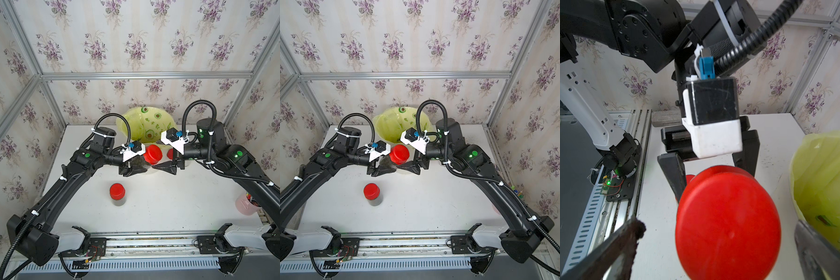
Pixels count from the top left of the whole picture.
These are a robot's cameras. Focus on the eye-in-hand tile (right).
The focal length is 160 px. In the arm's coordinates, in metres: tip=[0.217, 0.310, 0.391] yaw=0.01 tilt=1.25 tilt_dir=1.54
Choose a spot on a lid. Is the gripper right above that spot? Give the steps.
Lid: pixel (727, 222)
Going straight down, the gripper lands at: (715, 228)
Offset right in the image ≈ 0.007 m
Offset up in the image ≈ 0.002 m
Image right, in the arm's axes = (cos(yaw), sin(yaw)) = (cos(0.01), sin(0.01)) = (1.000, 0.010)
Image up, in the arm's axes = (-sin(yaw), cos(yaw)) = (-0.010, 1.000)
Move = offset right · image right + offset up · image up = 0.007 · (1.000, 0.010) + 0.002 · (-0.010, 1.000) = (0.007, 0.002) m
Goal = tip + move = (0.217, 0.310) + (0.007, 0.002) = (0.224, 0.312) m
Length of the move = √(0.007² + 0.002²) = 0.007 m
Lined up (within 0.02 m)? 0.007 < 0.02, so yes
